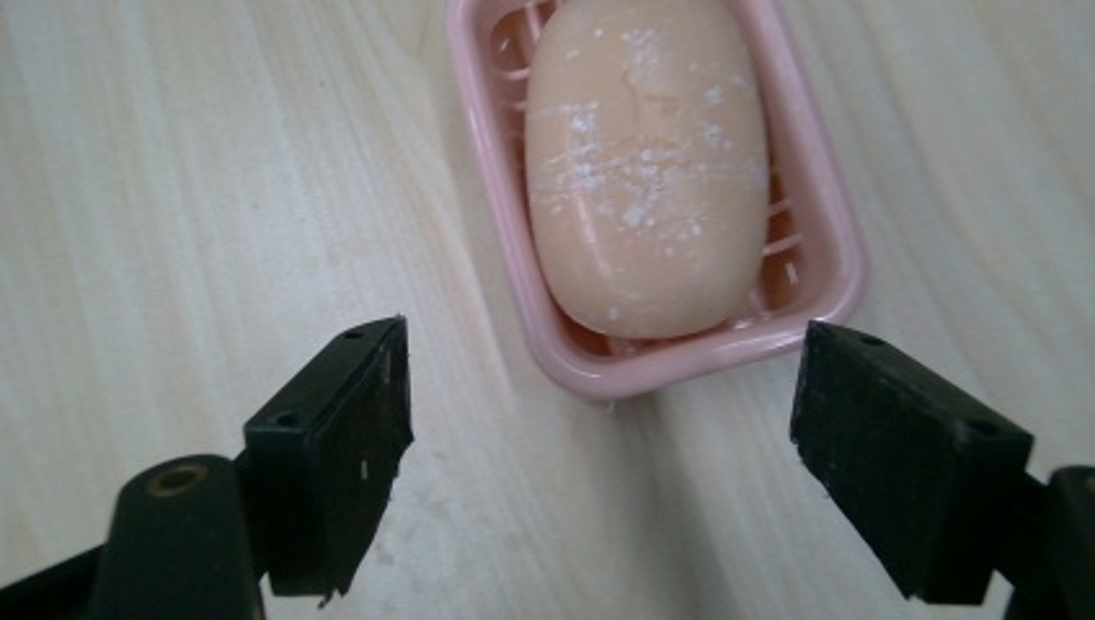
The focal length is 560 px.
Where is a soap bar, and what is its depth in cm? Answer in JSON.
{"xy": [644, 112], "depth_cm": 12.7}
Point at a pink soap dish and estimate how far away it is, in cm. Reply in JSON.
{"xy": [807, 288], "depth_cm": 14.0}
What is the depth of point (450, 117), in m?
0.178
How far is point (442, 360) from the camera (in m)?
0.169
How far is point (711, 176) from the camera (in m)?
0.125
